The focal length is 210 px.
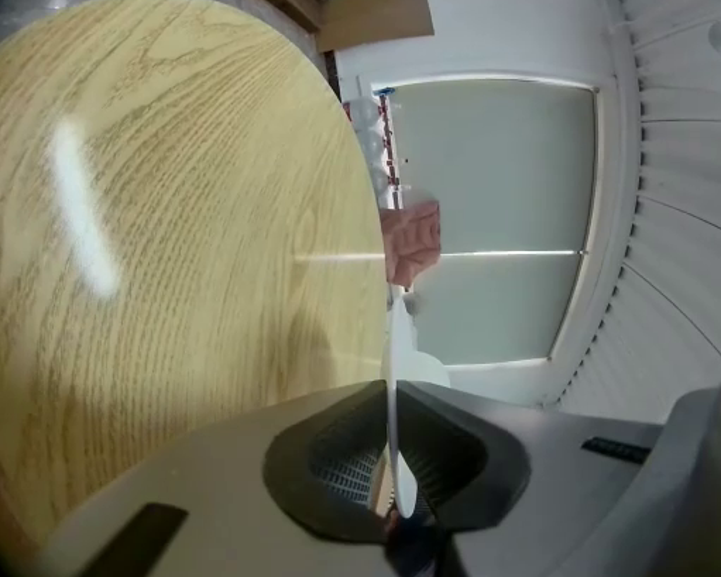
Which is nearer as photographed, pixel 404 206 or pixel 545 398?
pixel 404 206

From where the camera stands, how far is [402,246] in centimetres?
191.0

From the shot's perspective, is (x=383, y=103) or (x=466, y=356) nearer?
(x=383, y=103)

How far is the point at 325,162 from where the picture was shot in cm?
21.5

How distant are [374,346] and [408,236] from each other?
1.640m

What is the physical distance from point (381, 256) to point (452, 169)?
5.673 ft

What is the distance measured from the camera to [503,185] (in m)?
1.573

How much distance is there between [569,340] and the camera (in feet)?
6.284

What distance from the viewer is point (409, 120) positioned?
5.013ft

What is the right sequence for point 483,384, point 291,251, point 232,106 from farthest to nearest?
point 483,384 > point 291,251 > point 232,106

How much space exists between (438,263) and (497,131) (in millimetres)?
1407

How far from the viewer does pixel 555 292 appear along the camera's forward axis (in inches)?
74.40

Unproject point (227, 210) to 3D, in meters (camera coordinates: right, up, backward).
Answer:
(-0.078, 0.044, -0.112)

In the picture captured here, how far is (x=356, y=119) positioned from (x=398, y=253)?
1.193m

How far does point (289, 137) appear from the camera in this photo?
0.154 meters

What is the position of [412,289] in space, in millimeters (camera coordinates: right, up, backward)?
(595, -19, -2392)

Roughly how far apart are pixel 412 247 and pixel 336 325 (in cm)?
181.5

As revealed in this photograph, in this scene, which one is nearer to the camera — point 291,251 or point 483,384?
point 291,251

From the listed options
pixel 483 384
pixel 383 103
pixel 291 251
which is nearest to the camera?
pixel 291 251

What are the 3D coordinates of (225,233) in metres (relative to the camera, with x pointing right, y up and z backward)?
(-0.078, 0.030, -0.112)

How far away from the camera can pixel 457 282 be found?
220.0cm

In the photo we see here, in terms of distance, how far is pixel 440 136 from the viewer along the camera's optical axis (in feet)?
5.011

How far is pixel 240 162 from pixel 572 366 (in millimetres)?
3691
